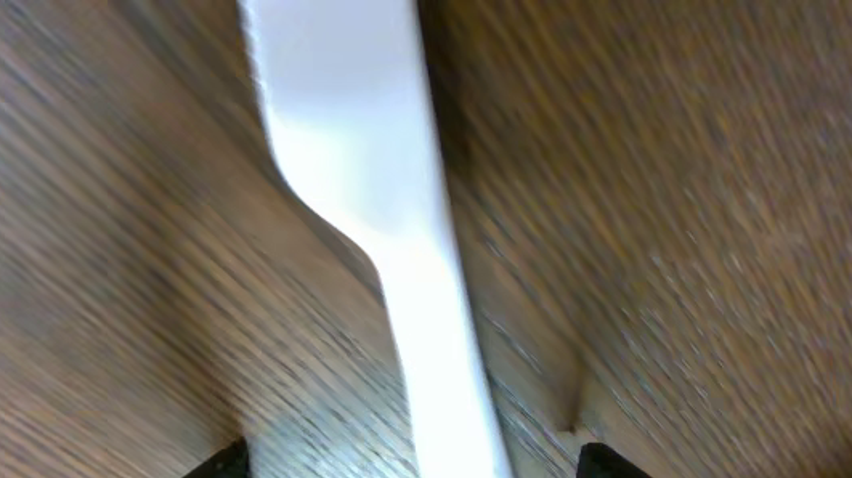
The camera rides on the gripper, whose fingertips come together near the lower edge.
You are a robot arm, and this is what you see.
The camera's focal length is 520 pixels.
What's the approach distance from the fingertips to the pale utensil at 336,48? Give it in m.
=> 0.006
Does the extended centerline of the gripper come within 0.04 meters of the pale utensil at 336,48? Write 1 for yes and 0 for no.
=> 0
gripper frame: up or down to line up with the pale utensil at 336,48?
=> up
